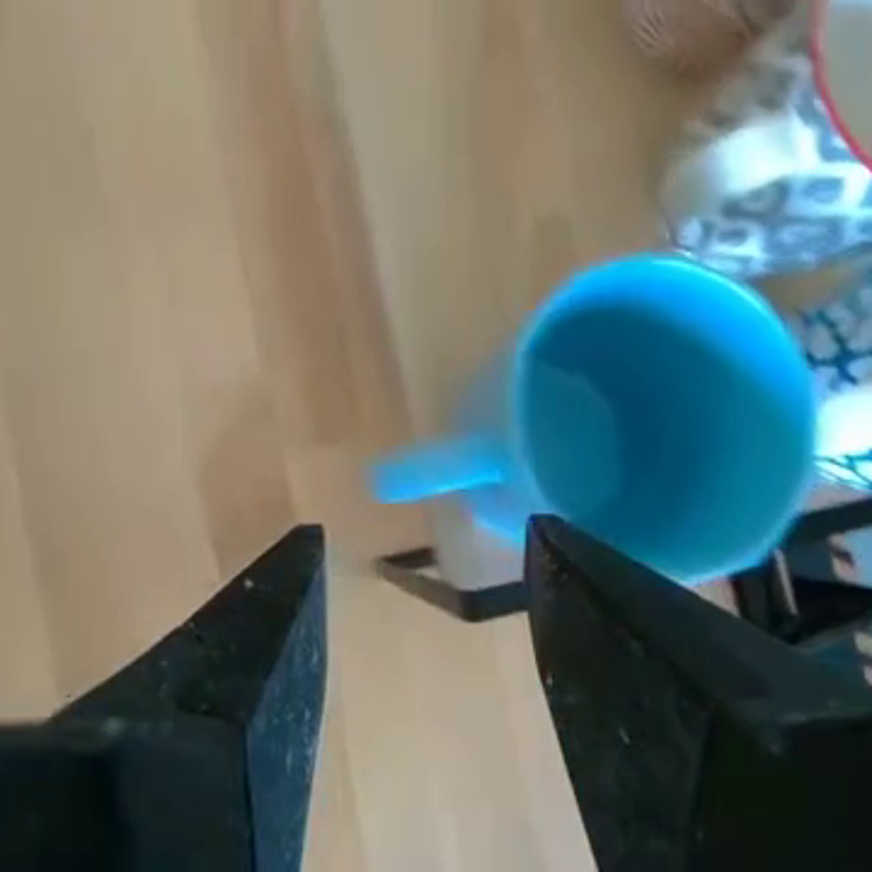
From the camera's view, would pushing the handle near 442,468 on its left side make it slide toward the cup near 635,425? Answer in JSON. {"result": "yes"}
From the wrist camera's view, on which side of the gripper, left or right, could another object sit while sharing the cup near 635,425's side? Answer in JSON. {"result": "right"}
